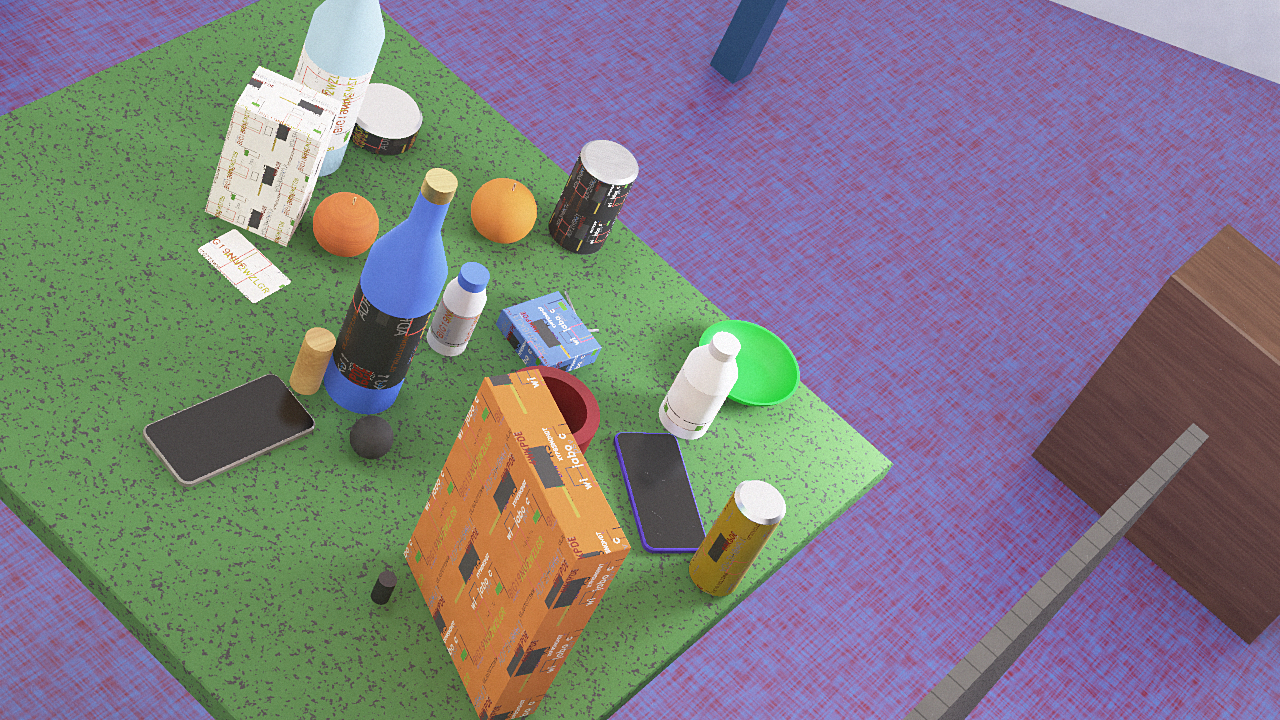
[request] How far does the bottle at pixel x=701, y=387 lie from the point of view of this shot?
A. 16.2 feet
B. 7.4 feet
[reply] B.
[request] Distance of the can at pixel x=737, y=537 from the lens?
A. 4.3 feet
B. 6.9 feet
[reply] B.
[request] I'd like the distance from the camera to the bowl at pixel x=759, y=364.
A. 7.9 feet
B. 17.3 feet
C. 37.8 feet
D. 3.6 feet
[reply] A.
